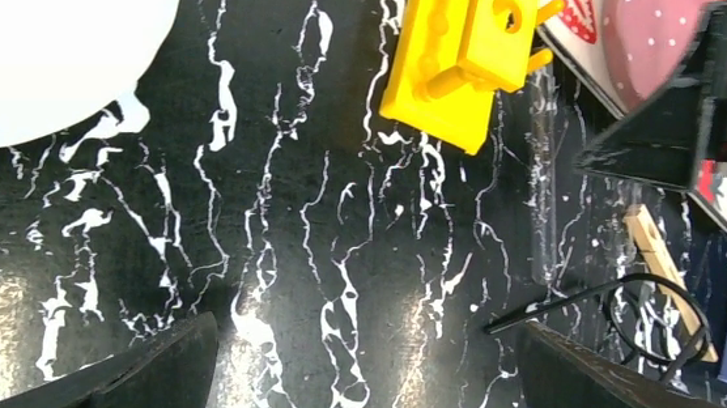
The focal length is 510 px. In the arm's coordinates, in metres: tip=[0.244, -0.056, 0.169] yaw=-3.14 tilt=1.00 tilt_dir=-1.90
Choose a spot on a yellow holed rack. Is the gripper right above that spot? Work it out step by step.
Yellow holed rack: pixel (472, 16)
Spot straight below the gripper: (242, 308)
Gap right in the image ≈ 0.091 m
Gap up in the image ≈ 0.152 m
Image right, in the arm's axes = (cos(yaw), sin(yaw)) = (cos(-3.14), sin(-3.14)) = (-1.000, -0.002)
Image up, in the arm's axes = (-sin(yaw), cos(yaw)) = (0.002, -1.000)
Move = gap right × image right + gap up × image up = 0.091 × (-1.000, -0.002) + 0.152 × (0.002, -1.000) = (-0.091, -0.152) m
Goal = tip + move = (0.244, -0.056) + (-0.091, -0.152) = (0.153, -0.208) m
Distance to move = √((-0.091)² + (-0.152)²) = 0.177 m
Lined up (within 0.02 m)? 0.177 ≥ 0.02, so no
